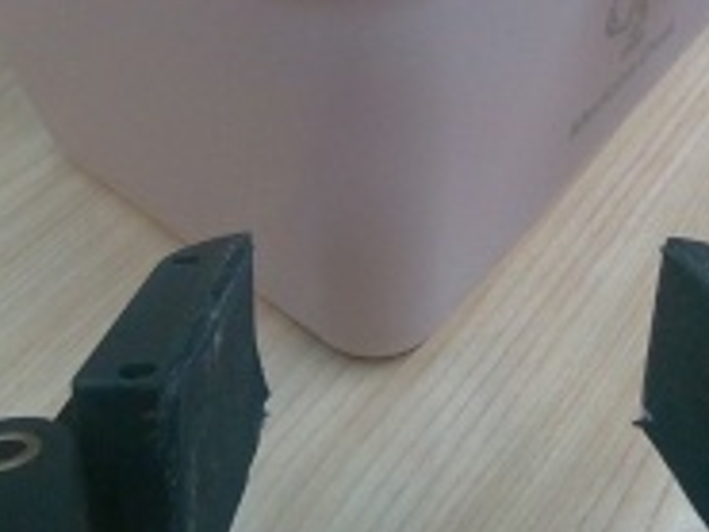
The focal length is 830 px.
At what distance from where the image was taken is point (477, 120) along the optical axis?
0.16m

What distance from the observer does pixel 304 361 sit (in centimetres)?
22.3

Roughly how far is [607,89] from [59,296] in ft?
0.54

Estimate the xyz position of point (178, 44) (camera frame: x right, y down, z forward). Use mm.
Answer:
(-33, -41, 156)

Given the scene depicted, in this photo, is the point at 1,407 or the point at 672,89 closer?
the point at 1,407

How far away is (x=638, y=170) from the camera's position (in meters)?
0.25

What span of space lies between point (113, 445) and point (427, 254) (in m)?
0.12

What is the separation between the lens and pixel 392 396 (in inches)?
8.51

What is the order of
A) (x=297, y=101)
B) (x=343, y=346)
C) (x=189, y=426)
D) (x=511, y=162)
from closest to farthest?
(x=189, y=426)
(x=297, y=101)
(x=511, y=162)
(x=343, y=346)

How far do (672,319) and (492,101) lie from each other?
0.242 feet

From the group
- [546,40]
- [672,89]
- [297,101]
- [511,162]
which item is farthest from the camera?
[672,89]

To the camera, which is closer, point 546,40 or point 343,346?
point 546,40

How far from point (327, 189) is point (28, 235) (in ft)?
0.43

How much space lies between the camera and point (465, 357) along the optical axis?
221mm

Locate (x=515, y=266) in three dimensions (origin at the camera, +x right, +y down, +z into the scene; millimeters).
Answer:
(46, 0, 236)

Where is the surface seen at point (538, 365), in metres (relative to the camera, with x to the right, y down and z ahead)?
(0.049, 0.026, 0.218)

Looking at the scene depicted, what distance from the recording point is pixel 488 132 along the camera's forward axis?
6.67 inches

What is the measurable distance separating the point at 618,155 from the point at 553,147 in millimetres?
54

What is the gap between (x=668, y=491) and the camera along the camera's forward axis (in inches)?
7.75

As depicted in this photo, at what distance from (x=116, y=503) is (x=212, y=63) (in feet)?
0.32

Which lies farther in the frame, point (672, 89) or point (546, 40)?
point (672, 89)

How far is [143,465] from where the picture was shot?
0.246 ft

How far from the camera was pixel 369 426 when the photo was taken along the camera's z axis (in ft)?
0.69
